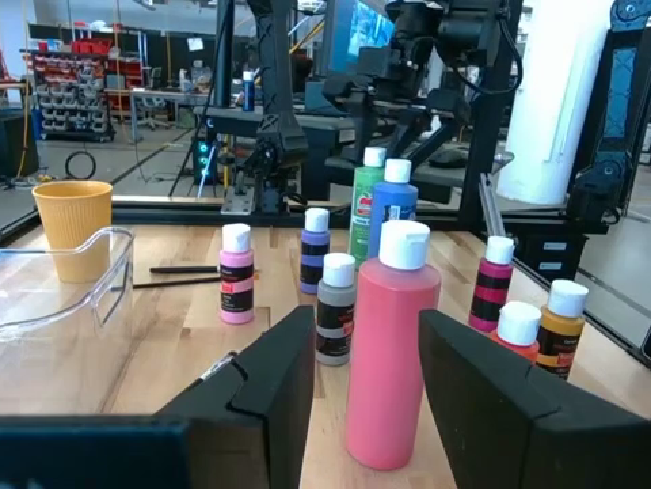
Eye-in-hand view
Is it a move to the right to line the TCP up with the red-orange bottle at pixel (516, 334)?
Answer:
Yes.
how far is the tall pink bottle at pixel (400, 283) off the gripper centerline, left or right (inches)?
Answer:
1.2 in to the right.
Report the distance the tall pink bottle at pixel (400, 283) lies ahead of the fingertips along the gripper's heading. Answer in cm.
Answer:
13.4 cm.
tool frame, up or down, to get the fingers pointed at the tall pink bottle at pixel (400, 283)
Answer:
Down.
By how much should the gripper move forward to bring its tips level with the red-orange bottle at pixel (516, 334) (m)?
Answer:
0.168 m.
